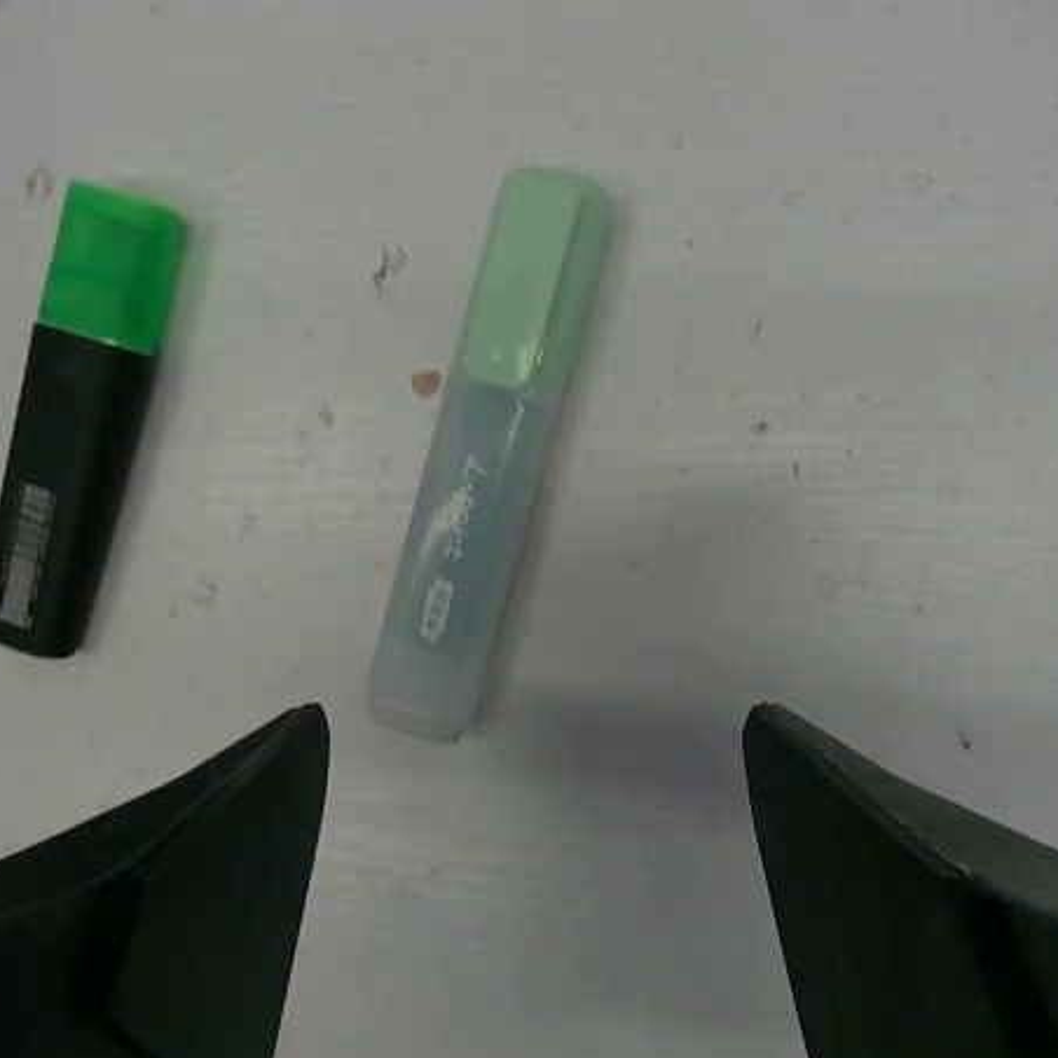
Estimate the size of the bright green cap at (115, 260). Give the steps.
True size ~ 3.1 cm
Endpoints: (94, 341), (132, 198)
Size in pixels = sqrt((132 - 94)**2 + (341 - 198)**2) = 148 px
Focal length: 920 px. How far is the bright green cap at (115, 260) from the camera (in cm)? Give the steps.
Distance = focal length * true size / size in pixels = 920 * 3.1 / 148 = 19.3 cm
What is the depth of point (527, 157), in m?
0.194
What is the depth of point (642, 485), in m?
0.192
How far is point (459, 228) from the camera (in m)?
0.197
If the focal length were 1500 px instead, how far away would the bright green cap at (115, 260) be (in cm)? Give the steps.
Distance = focal length * true size / size in pixels = 1500 * 3.1 / 148 = 31.4 cm
